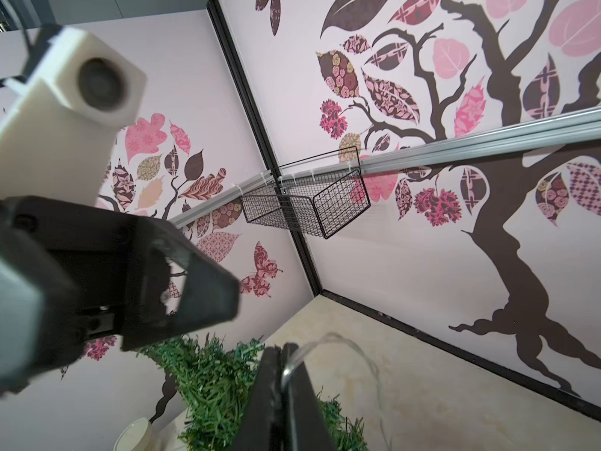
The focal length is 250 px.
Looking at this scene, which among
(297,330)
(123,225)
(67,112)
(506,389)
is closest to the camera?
(67,112)

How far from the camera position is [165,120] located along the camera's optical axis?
66.6 centimetres

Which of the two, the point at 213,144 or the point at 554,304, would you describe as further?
the point at 213,144

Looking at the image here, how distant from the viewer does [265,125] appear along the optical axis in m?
0.796

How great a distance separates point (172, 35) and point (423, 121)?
27.01 inches

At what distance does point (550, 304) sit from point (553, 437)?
0.603ft

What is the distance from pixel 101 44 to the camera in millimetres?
105

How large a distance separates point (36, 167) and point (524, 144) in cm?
50.0

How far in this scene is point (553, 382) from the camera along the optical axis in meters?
0.501

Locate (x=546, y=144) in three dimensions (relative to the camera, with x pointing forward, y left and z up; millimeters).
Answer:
(347, -316, 98)

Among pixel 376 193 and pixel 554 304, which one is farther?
pixel 376 193

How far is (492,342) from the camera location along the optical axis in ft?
1.841

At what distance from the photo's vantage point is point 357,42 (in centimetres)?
47.8

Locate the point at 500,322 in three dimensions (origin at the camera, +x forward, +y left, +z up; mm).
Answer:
(538, -393, -178)

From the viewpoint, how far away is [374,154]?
56.8 centimetres

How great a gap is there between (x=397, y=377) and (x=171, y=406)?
0.631 meters

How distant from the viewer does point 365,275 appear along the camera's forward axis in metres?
0.772
